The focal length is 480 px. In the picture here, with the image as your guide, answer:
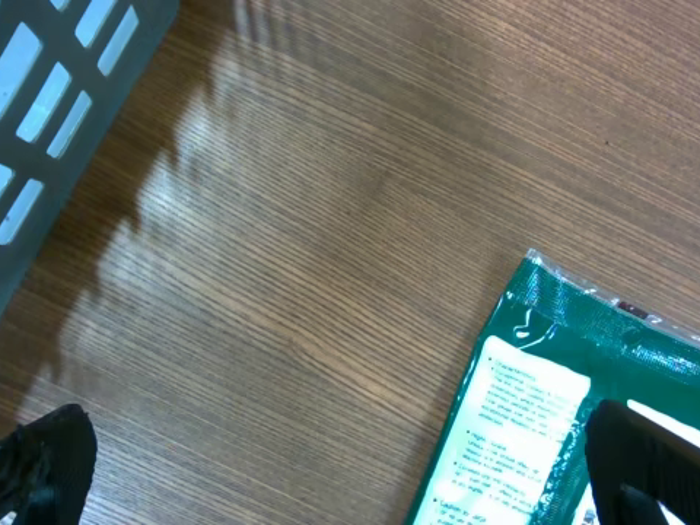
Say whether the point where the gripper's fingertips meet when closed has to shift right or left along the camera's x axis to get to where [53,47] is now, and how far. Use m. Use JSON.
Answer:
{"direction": "left", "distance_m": 0.087}

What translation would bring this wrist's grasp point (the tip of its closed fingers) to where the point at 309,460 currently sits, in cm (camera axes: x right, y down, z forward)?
(-1.6, 5.9, 12.7)

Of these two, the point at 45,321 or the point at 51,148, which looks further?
the point at 45,321

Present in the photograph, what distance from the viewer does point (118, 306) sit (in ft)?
0.719

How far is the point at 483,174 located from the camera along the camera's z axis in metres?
0.244

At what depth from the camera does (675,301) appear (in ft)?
0.813

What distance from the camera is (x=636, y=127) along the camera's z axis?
255 millimetres

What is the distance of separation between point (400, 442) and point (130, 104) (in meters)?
0.210

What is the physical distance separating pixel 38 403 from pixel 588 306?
0.266m

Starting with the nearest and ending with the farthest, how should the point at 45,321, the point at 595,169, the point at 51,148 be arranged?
the point at 51,148, the point at 45,321, the point at 595,169

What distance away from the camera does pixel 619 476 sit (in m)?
0.080

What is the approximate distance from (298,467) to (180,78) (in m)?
0.197

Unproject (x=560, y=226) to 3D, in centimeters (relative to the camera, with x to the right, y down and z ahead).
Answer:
(10.8, -1.8, 24.5)

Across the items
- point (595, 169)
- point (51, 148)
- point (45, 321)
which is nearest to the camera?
point (51, 148)

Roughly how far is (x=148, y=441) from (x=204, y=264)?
0.085 meters

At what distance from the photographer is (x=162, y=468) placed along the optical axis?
8.45 inches

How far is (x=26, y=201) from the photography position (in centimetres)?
17.0

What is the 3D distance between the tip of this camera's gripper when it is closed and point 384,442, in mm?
142

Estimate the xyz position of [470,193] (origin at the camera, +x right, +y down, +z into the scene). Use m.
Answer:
(0.061, -0.035, 0.242)

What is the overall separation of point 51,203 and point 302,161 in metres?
0.113

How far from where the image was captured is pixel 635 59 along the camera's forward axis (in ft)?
0.850

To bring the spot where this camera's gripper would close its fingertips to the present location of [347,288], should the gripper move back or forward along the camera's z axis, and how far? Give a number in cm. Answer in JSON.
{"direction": "forward", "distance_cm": 13.6}

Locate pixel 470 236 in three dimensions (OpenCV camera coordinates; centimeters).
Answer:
(6.0, -1.3, 24.0)

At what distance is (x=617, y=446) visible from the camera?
0.267 ft

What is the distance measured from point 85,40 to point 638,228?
26.3 cm

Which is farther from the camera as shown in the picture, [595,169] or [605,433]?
[595,169]

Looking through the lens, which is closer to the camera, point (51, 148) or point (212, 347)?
point (51, 148)
